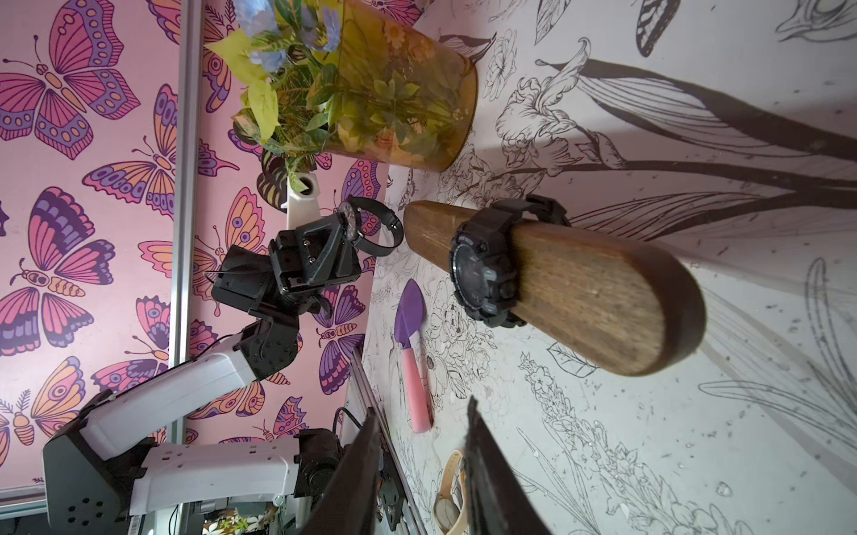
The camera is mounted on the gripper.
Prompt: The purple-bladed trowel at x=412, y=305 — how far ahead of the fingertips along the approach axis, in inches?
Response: 13

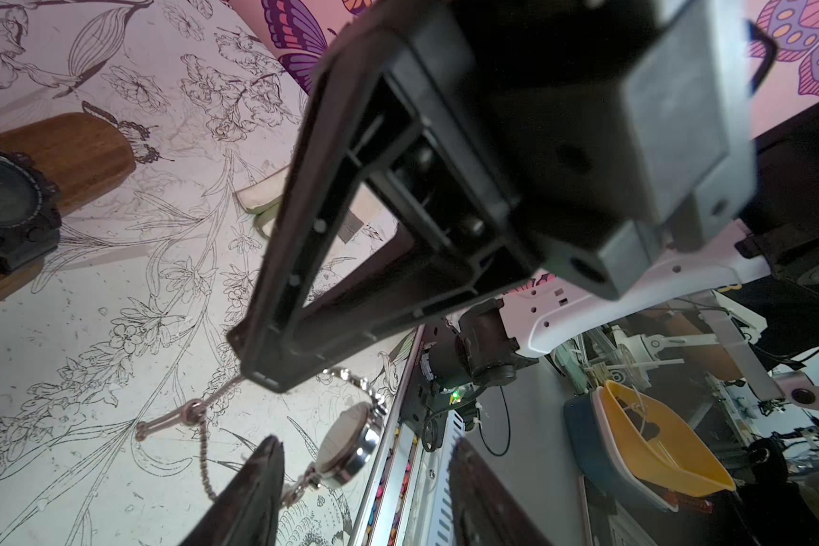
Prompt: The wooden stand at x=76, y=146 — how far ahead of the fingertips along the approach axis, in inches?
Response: 7

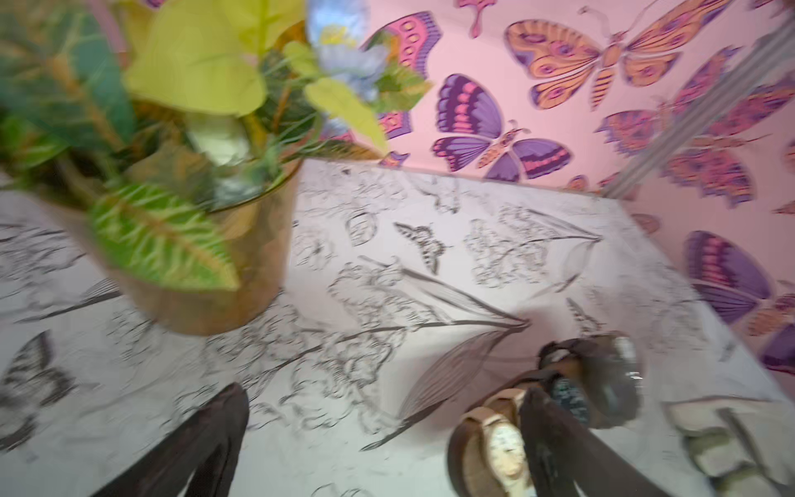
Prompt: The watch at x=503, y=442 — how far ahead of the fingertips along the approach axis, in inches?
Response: 2

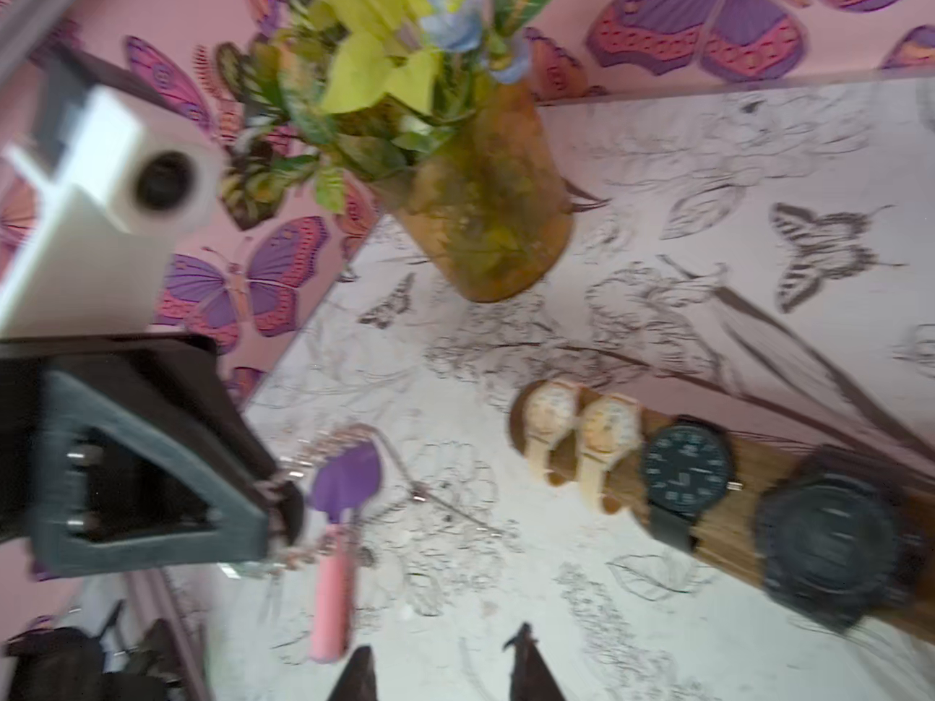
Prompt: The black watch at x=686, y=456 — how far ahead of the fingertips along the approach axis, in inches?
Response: 5

